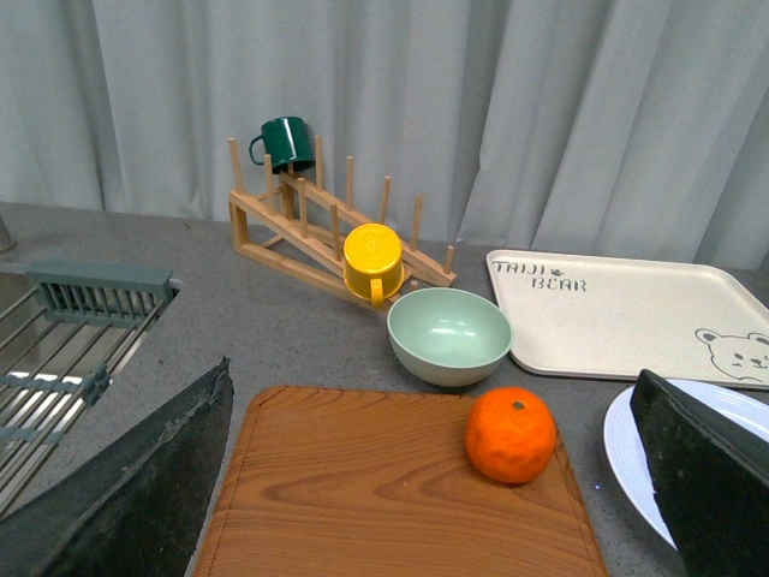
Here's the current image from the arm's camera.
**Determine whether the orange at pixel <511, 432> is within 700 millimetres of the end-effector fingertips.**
yes

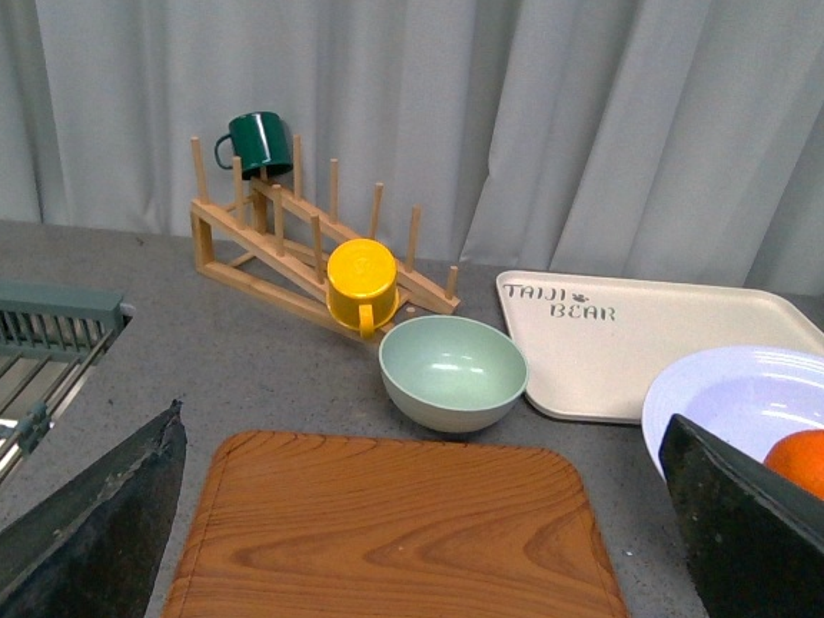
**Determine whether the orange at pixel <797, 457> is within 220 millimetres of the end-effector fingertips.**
no

